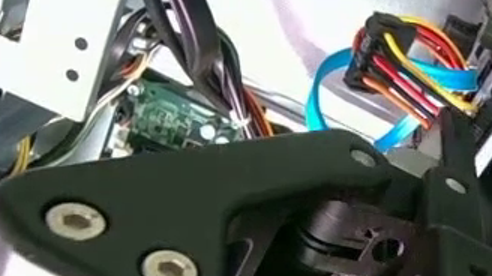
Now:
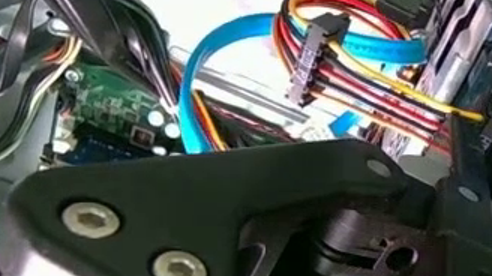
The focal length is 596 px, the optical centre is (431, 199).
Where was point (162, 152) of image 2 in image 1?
hidden
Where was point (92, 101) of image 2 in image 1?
[148, 114]
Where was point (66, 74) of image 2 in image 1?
[129, 88]
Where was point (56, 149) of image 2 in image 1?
[114, 156]
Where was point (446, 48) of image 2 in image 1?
out of view
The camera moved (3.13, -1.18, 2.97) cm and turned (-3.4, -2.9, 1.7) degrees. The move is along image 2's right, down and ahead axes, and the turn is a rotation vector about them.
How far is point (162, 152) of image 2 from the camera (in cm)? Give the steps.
In image 1: hidden, so can't triangulate
Depth ≈ 30.0 cm
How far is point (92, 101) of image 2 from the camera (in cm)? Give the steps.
In image 1: (148, 114)
Lens distortion: small
Without the rotation = (148, 114) rotated by (3.4, 2.9, -1.7) degrees = (179, 88)
Parallax in x = 179 − 92 = 87 px
Pixels from centre = 179 − 431 = -252 px
Depth = (focal length × move right − pixels from centre × move ahead) ÷ parallax = (596 × 3.13 − (-252) × 2.97) ÷ 87 = (1865.48 − (-748.44)) ÷ 87 = 2613.92 ÷ 87 = 30.0 cm
